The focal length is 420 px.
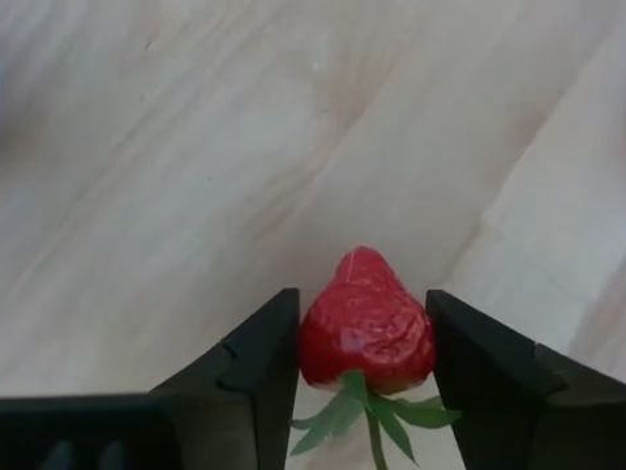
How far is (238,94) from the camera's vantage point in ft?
0.389

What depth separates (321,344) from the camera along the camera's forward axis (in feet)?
0.285

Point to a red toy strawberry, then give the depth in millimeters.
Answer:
(365,327), 86 millimeters

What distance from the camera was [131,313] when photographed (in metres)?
0.115

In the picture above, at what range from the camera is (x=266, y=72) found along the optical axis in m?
0.119

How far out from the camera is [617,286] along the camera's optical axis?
12.8 centimetres

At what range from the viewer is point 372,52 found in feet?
0.401

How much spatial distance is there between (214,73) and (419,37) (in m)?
0.061

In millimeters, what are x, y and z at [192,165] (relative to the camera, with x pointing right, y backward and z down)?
(-33, -117, -19)

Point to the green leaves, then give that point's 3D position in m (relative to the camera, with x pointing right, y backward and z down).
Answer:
(368, 409), at (0.012, -0.087, 0.036)

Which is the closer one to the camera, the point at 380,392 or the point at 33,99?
the point at 380,392

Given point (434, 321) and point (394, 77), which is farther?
point (394, 77)

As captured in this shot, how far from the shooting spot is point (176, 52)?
117 mm

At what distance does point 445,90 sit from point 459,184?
28mm

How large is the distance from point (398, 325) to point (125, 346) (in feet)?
0.243

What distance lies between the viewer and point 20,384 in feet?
0.368

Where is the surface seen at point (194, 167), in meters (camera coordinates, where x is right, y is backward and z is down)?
(-0.032, -0.117, -0.018)

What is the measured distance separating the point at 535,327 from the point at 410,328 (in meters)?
0.062
